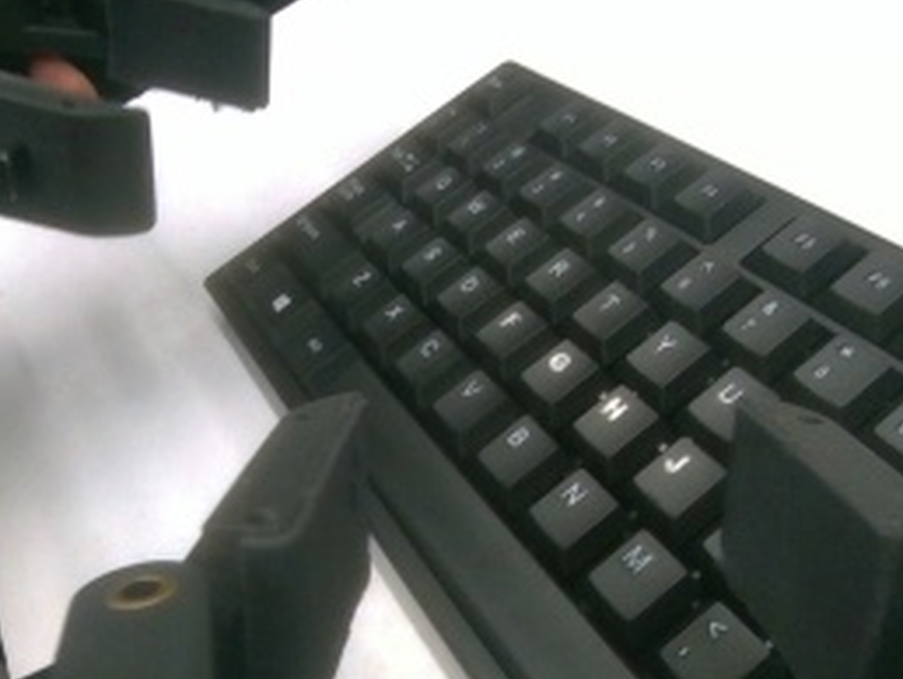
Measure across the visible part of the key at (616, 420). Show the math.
True size: about 1.5 cm
Edges: (590, 447), (640, 397)
Apparent size = sqrt((640 - 590)^2 + (447 - 397)^2) = 71 px
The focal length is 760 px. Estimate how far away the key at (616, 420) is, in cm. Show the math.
Depth = focal length * true size / apparent size = 760 * 1.5 / 71 = 16.1 cm
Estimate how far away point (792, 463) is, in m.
0.083
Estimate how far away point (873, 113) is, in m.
0.220
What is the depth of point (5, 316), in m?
0.290
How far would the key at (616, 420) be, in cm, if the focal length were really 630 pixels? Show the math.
Depth = focal length * true size / apparent size = 630 * 1.5 / 71 = 13.3 cm
